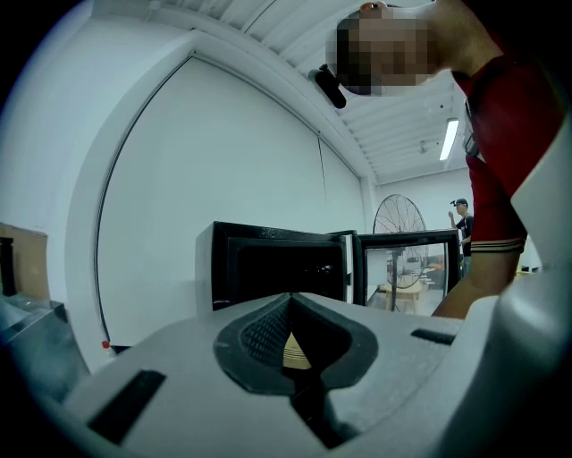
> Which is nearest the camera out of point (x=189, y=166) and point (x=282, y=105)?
point (x=189, y=166)
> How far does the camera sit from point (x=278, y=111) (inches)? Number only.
46.6
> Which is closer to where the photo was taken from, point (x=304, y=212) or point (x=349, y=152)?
point (x=304, y=212)
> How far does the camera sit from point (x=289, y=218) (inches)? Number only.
43.6
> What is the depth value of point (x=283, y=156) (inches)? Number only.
45.3
